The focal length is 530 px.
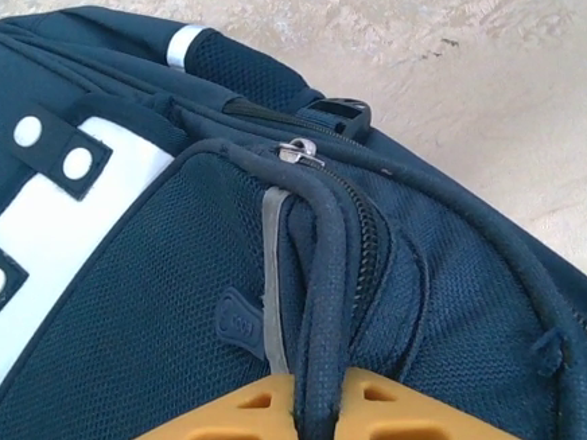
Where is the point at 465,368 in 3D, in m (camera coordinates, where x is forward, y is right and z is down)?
(0.106, 0.035, 0.030)

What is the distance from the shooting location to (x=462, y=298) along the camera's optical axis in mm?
115

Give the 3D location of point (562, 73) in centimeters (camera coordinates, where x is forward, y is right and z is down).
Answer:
(36.3, 19.0, -10.4)

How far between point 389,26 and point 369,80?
0.054 m

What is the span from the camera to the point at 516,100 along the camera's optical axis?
0.352 meters

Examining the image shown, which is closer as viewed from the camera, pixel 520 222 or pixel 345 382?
pixel 345 382

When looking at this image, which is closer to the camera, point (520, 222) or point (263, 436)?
point (263, 436)

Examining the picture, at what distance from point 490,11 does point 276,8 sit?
160 millimetres

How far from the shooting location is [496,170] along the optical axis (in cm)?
32.8

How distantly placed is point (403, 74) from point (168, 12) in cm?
17.4

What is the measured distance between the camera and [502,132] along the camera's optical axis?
34.1 cm

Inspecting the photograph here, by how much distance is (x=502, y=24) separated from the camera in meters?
0.381

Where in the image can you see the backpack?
(112, 330)

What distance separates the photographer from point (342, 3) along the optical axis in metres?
0.387

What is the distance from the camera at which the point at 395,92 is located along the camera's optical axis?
353mm

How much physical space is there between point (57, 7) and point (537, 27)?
1.153ft

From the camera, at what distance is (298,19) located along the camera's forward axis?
1.244ft
